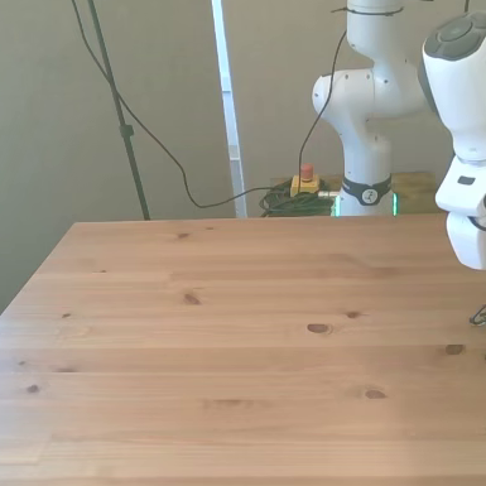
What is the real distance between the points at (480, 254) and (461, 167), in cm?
10.2
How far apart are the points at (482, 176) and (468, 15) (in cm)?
16.3
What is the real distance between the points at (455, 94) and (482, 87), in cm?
2.6
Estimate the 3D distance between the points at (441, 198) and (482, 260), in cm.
8.8
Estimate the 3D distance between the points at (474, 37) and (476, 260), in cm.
24.1
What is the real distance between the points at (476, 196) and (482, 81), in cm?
11.9
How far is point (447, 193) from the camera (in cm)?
56.6
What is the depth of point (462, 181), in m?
0.557
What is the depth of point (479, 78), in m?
0.481
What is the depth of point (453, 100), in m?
0.502
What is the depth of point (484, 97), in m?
0.491
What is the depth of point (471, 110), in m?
0.501
